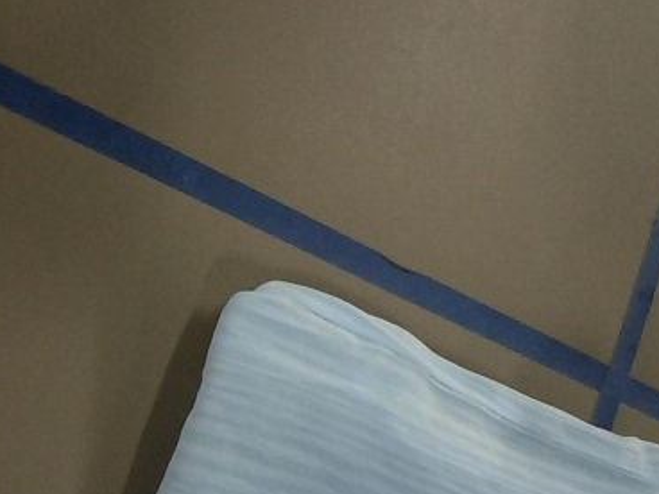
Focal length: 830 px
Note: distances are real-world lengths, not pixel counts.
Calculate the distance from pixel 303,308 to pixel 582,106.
125 mm
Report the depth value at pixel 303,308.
239 mm
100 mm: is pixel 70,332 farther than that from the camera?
Yes
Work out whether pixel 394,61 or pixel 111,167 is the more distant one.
Pixel 394,61
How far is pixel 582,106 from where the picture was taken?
286 mm
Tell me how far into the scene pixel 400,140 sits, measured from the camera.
259 mm
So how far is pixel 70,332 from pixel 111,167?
45 mm
